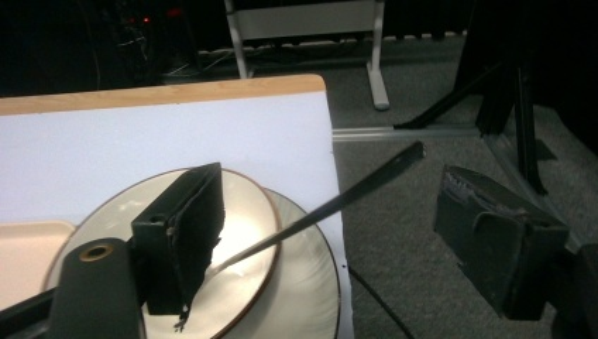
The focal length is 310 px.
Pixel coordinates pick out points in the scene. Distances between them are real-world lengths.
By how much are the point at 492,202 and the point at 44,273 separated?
0.968 feet

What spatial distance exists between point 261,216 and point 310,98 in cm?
25.5

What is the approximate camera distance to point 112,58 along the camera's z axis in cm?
144.8

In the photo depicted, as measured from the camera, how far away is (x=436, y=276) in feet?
2.841

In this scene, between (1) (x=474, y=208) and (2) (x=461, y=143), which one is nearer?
(1) (x=474, y=208)

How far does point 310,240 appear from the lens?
19.7 centimetres

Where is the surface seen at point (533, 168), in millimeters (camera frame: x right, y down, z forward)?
(837, -5, 1076)

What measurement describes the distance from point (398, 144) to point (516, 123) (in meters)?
0.419

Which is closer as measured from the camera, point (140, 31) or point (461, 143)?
point (461, 143)

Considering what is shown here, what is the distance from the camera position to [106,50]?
4.630 feet

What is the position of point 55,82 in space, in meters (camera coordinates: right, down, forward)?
(-1.058, -0.382, 1.326)

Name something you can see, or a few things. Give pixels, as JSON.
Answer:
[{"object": "spoon handle", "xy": [339, 202]}]

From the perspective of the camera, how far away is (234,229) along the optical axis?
17.3 cm

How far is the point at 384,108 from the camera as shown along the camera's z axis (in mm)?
1466

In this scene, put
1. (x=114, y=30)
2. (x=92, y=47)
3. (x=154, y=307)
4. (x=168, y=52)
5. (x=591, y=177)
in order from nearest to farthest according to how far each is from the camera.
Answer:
(x=154, y=307)
(x=591, y=177)
(x=92, y=47)
(x=114, y=30)
(x=168, y=52)

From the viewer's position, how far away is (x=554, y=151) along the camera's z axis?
3.993ft

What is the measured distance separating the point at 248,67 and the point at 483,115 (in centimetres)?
133.8

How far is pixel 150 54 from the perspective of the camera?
6.075 feet
